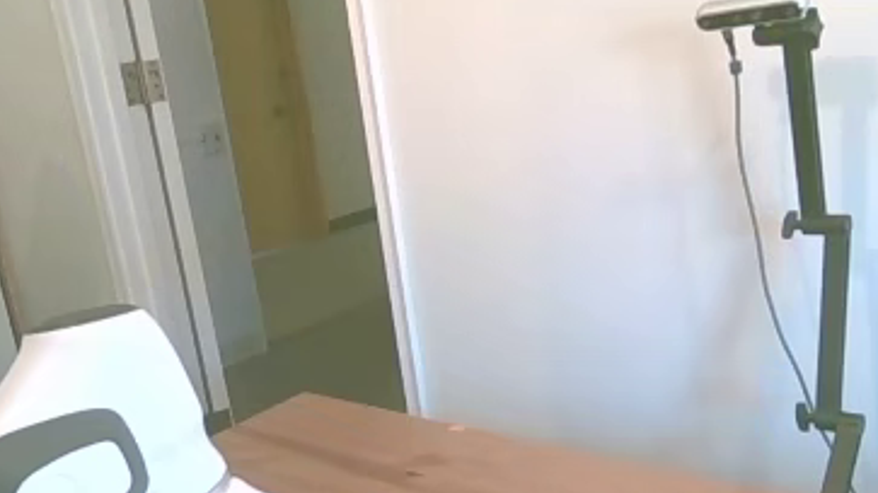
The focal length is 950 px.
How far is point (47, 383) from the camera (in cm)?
53.9
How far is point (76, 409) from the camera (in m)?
0.54
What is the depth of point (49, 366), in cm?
54.6
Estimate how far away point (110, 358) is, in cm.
55.9
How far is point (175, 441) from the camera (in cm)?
58.2
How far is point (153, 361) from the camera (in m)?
0.58
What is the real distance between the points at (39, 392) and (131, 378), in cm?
5.2
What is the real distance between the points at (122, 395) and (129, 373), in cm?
1.4
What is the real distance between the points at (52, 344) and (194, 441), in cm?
10.5
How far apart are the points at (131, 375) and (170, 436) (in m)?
0.04
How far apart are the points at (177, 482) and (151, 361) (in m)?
0.08
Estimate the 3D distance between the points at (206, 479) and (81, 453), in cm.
9.8
